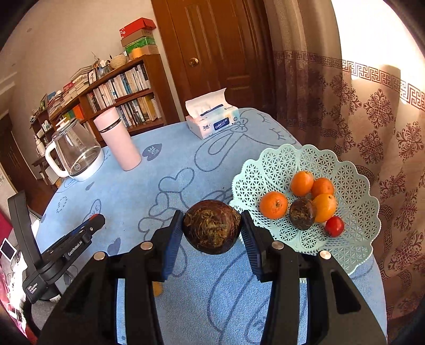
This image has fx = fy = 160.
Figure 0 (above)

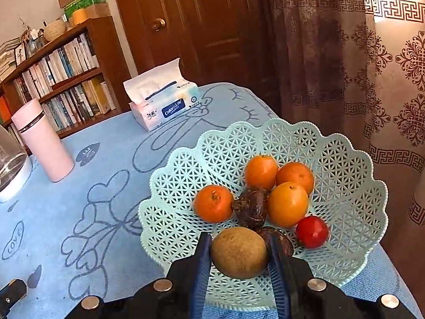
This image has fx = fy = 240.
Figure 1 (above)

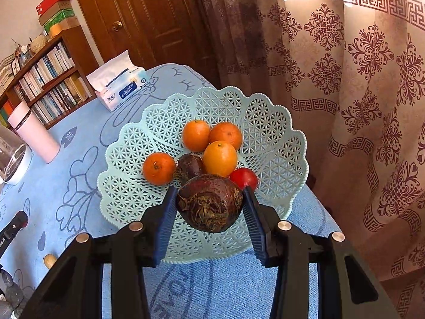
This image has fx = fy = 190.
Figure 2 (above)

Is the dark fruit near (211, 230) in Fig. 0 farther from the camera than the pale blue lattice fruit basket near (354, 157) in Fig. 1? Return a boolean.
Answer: False
